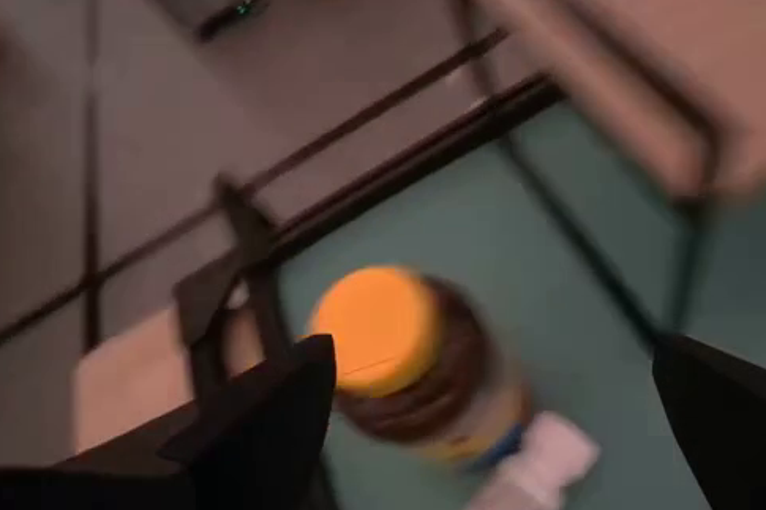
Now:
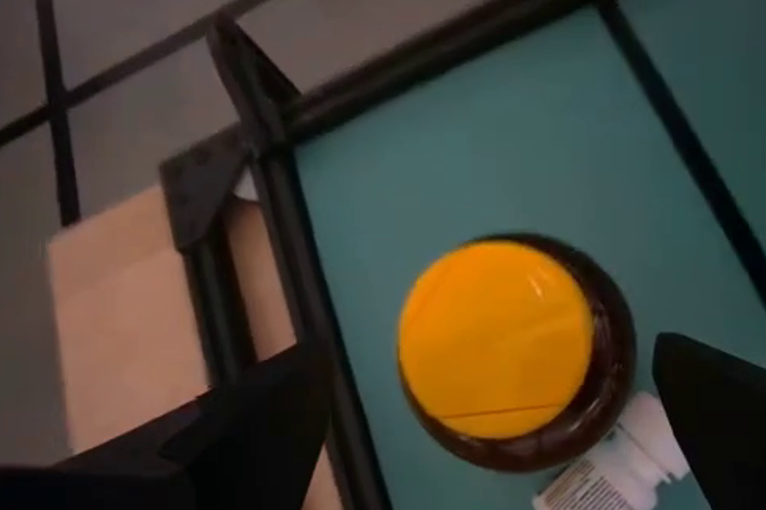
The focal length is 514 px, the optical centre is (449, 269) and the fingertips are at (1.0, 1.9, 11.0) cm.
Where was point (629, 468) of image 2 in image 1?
[535, 471]
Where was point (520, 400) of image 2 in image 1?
[388, 359]
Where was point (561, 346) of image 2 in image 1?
[413, 323]
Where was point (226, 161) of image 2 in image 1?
[221, 280]
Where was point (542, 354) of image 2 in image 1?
[402, 327]
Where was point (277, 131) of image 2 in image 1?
[261, 253]
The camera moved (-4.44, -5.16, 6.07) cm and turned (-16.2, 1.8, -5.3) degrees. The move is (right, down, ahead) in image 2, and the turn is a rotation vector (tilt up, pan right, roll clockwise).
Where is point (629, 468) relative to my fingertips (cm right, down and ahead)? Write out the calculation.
Same point in image 1: (535, 471)
Lens distortion: small
Without the rotation = (535, 471) rotated by (16.2, -1.8, 5.3) degrees = (502, 322)
Parallax in y = 322 - 468 = -146 px
Pixels from centre = 322 - 269 = 53 px
Depth = (focal length * move down - pixels from centre * move ahead) / parallax = (514 * (-5.16) - 53 * 6.07) / (-146) = (-2652.24 - 321.71) / (-146) = -2973.95 / (-146) = 20.4 cm
Right of the camera = (x - centre x) * depth / focal length = (629 - 449) * 20.4 / 514 = 7.1 cm
Down from the camera = (y - centre y) * depth / focal length = (468 - 269) * 20.4 / 514 = 7.9 cm
From the fingertips = (right, down, depth) - fingertips = (7.1, 7.9, 20.4) - (1.0, 1.9, 11.0) = (6.1, 6.0, 9.4) cm
Between the fingers? no
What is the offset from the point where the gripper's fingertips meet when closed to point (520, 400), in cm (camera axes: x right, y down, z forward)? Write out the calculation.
Same point in image 1: (388, 359)
Lens distortion: small
Without the rotation = (388, 359) rotated by (16.2, -1.8, 5.3) degrees = (371, 206)
Parallax in y = 206 - 400 = -194 px
Pixels from centre = 206 - 269 = -63 px
Depth = (focal length * move down - pixels from centre * move ahead) / parallax = (514 * (-5.16) - (-63) * 6.07) / (-194) = (-2652.24 - (-382.41)) / (-194) = -2269.83 / (-194) = 11.7 cm
Right of the camera = (x - centre x) * depth / focal length = (520 - 449) * 11.7 / 514 = 1.6 cm
Down from the camera = (y - centre y) * depth / focal length = (400 - 269) * 11.7 / 514 = 3.0 cm
From the fingertips = (right, down, depth) - fingertips = (1.6, 3.0, 11.7) - (1.0, 1.9, 11.0) = (0.6, 1.1, 0.7) cm
Between the fingers? maybe
